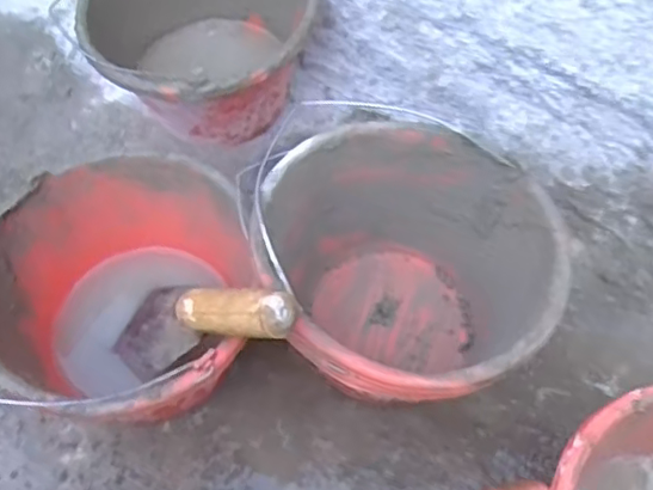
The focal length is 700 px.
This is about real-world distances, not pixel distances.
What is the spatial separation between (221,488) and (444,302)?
277mm

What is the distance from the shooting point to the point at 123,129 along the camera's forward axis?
868 mm

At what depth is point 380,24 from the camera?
779mm

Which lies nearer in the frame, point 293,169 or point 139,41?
point 293,169

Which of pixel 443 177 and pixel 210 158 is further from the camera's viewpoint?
pixel 210 158

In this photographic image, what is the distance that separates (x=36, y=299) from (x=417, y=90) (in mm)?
476

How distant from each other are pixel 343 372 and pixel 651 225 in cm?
39.9

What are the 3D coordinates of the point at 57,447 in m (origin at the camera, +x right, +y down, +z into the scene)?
(-0.252, 0.190, 0.648)

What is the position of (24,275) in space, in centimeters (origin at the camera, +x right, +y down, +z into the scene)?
(-28.3, 2.8, 64.5)

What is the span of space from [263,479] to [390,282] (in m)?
0.228

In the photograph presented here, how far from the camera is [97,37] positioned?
0.756 meters

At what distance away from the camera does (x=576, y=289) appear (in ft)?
2.389

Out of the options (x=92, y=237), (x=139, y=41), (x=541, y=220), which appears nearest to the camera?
(x=541, y=220)

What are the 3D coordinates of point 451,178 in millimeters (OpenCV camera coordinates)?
(113, -60, 633)

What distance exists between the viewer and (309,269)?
68.6cm

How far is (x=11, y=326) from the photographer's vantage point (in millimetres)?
592

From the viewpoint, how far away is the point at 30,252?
643mm

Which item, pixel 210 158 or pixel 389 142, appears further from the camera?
pixel 210 158

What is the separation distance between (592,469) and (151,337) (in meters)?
0.394

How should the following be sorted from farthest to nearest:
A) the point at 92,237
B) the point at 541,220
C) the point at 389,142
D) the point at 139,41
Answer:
the point at 139,41 → the point at 92,237 → the point at 389,142 → the point at 541,220

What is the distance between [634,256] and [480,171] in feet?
0.815

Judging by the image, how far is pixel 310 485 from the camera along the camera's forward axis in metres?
0.628

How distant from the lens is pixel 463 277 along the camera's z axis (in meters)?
0.699
